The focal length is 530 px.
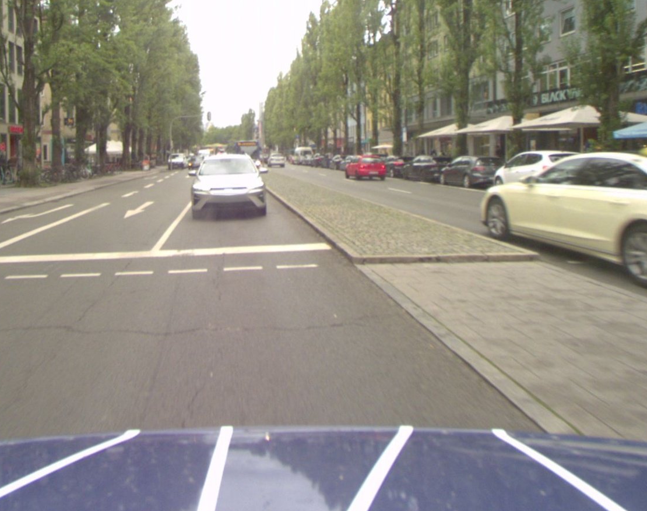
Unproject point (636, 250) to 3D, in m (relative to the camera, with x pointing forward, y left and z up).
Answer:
(6.50, -3.26, 0.12)

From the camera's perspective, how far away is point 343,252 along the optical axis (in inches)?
328

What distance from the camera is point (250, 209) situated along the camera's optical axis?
12606 millimetres

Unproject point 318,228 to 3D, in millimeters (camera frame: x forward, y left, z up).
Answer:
(10528, 185, 543)

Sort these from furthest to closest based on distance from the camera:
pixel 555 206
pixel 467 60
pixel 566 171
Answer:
pixel 467 60, pixel 566 171, pixel 555 206

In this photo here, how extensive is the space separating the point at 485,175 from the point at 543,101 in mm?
15222

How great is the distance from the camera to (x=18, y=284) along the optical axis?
6.72 metres

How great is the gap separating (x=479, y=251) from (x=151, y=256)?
514cm

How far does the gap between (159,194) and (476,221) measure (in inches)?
527

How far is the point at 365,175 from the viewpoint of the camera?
1160 inches

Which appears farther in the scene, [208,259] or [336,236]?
[336,236]

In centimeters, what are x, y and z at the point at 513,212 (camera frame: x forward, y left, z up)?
(871, -277, 71)

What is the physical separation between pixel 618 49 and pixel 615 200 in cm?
1824

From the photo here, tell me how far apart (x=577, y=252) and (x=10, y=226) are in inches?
482

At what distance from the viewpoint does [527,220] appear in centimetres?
861

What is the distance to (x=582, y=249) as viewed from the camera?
7.37 meters

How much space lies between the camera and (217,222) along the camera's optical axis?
12360 mm

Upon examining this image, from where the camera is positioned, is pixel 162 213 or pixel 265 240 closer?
pixel 265 240

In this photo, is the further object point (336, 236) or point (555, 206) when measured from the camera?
point (336, 236)

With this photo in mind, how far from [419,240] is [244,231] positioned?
11.9 feet

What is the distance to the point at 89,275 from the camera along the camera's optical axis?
728cm

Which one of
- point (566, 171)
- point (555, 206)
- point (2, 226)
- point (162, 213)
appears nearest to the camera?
point (555, 206)

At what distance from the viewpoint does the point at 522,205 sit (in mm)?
8549
